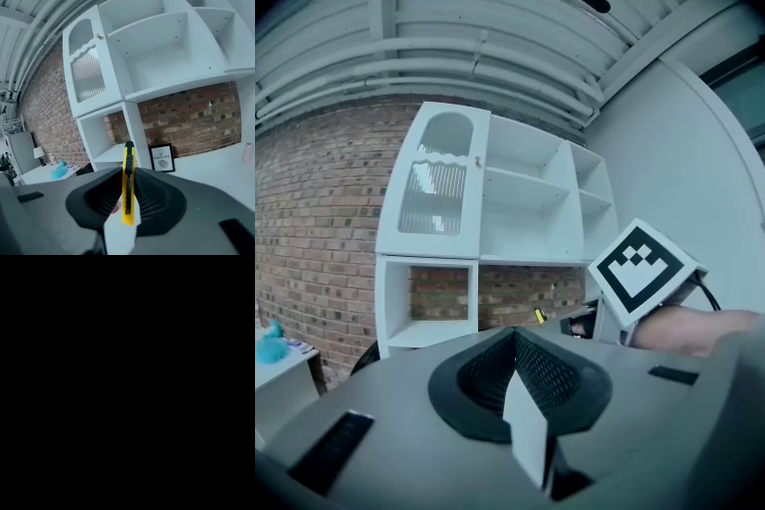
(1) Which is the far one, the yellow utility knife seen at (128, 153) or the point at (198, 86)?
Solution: The point at (198, 86)
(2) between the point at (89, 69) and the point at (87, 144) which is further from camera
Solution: The point at (87, 144)
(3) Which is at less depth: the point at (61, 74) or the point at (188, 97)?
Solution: The point at (188, 97)
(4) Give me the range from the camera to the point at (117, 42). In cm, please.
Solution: 35.3 centimeters
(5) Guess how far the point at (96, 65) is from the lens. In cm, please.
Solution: 34.4 centimeters
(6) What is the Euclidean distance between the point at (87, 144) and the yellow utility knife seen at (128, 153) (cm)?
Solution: 41.1 centimeters
